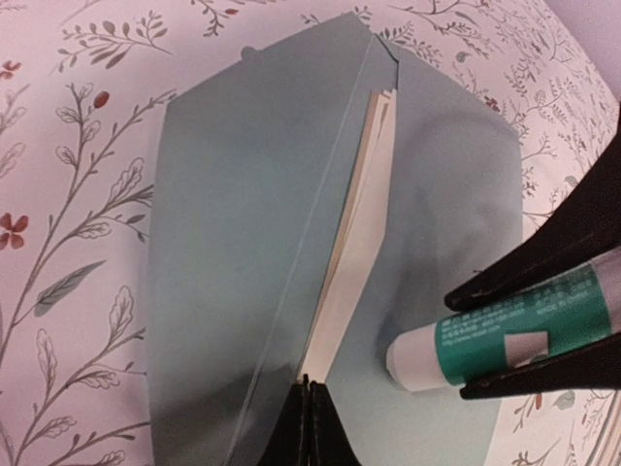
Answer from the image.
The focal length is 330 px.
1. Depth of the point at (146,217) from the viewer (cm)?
9.7
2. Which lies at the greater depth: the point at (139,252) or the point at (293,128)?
point at (293,128)
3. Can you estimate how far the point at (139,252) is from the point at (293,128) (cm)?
7.0
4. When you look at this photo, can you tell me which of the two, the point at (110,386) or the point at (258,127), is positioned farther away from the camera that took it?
point at (258,127)
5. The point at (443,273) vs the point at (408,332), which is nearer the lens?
point at (408,332)
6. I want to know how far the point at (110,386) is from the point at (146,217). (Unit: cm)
5.4
